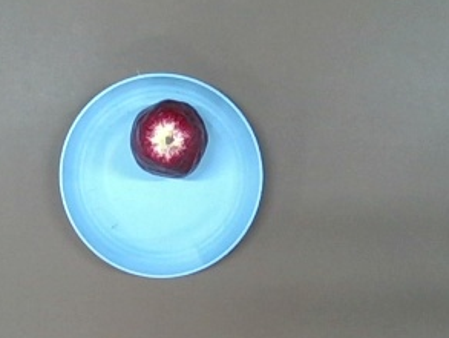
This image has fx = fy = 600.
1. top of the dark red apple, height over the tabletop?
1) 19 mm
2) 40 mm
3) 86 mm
3)
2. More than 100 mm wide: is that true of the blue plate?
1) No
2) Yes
2)
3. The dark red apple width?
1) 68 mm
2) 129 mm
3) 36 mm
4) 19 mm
1)
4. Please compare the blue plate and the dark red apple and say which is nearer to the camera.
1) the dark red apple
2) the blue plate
1)
